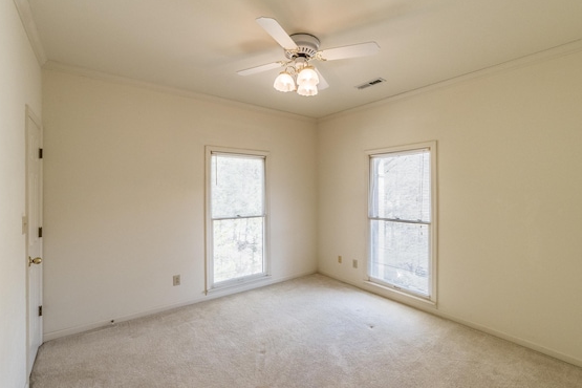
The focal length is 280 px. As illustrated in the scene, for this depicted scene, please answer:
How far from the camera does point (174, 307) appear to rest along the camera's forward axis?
3.53 metres

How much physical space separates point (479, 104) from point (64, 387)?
4406 mm

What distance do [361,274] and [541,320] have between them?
6.89 feet

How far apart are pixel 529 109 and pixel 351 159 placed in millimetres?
2193

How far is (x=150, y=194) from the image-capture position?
133 inches

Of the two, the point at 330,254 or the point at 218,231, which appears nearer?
the point at 218,231

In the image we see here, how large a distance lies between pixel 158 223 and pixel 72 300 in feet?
3.51

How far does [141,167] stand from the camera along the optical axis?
3.32m

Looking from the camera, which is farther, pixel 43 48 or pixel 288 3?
pixel 43 48

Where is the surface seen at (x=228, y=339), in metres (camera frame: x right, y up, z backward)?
(-0.61, -1.43, -2.81)

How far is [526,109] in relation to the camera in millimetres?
2483

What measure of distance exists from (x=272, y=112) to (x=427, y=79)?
2206 mm

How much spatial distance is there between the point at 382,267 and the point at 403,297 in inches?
19.1

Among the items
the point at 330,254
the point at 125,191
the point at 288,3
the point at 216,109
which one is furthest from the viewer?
the point at 330,254

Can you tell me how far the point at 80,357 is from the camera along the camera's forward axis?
2563mm

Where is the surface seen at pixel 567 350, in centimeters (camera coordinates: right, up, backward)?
(237, -134, -228)

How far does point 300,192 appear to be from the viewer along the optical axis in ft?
15.4

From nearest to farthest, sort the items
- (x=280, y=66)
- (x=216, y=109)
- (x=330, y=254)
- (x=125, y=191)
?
(x=280, y=66)
(x=125, y=191)
(x=216, y=109)
(x=330, y=254)

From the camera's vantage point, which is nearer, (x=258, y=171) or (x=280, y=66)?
(x=280, y=66)

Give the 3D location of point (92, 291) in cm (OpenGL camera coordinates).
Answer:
(-207, -102, -306)

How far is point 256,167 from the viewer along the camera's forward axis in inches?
168

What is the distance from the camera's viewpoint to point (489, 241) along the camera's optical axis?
2.76 meters

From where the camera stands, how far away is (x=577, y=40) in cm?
215
